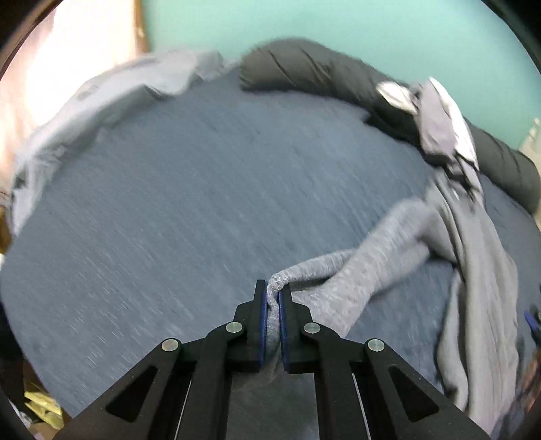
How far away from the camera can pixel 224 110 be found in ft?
1.72

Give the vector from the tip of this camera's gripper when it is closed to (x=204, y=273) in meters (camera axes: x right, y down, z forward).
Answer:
(-0.079, 0.018, 0.106)

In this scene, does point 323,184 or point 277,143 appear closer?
point 323,184

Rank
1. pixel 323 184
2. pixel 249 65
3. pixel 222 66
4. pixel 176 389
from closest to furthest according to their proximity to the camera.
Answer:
pixel 176 389
pixel 323 184
pixel 249 65
pixel 222 66

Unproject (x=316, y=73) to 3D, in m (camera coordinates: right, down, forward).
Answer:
(0.166, -0.568, 0.591)

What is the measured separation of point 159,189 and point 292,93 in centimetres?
64.1

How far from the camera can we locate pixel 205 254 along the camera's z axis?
252mm

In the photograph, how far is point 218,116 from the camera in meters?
0.50

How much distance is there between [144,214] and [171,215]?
4.7 cm

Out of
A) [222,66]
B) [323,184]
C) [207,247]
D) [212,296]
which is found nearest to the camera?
[212,296]

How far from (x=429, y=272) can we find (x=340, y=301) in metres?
0.25

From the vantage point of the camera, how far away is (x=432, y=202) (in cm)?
30.4

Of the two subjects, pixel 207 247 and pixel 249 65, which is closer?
pixel 207 247

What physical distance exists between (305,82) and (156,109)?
1.765 feet

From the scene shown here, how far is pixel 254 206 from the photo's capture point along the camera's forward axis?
0.30 m

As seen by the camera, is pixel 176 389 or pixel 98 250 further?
pixel 98 250

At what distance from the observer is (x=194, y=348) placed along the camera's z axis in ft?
0.22

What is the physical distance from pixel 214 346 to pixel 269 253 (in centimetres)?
19.7

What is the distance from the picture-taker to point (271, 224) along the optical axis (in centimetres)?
28.8

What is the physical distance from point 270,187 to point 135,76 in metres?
0.83

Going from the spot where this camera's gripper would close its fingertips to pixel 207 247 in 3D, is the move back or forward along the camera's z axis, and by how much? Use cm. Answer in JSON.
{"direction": "forward", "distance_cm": 12.7}

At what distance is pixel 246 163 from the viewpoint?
1.204 ft

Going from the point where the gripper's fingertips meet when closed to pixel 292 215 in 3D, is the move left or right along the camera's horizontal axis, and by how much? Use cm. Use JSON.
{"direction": "right", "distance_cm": 3.2}

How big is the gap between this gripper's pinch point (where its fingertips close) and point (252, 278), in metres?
0.11

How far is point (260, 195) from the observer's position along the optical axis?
320mm

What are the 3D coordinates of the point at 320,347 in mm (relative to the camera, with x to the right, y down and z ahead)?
(17, 42, 64)

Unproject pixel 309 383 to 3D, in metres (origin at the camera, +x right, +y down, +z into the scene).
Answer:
(0.040, 0.160, 0.171)
